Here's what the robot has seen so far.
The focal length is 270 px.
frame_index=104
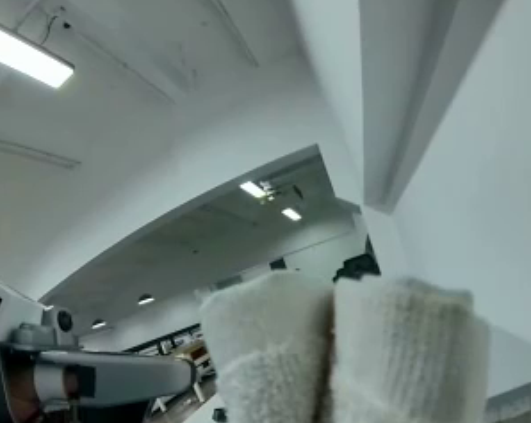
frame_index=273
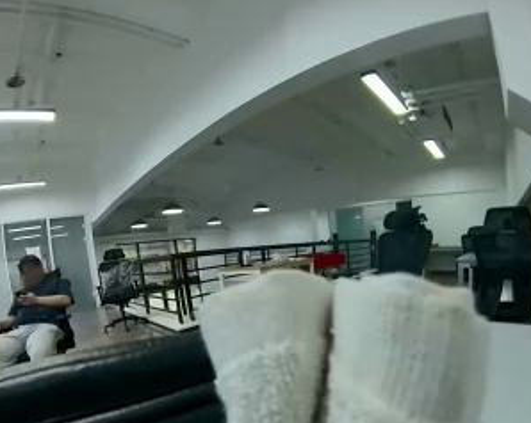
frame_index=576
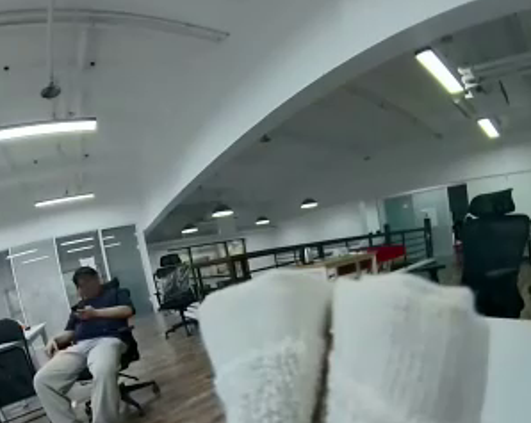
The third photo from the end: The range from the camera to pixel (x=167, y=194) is 2786 millimetres.
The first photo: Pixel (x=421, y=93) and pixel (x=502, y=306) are 618 millimetres apart.
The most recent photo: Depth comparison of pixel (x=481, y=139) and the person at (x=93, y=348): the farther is pixel (x=481, y=139).
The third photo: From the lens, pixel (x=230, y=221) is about 6112 millimetres away.
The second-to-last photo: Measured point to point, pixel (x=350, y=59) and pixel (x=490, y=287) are 1837 millimetres apart.
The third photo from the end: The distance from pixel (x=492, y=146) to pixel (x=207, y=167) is 2466 millimetres.
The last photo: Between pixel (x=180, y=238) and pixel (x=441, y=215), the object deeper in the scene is pixel (x=180, y=238).
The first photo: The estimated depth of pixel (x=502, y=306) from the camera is 467 millimetres.
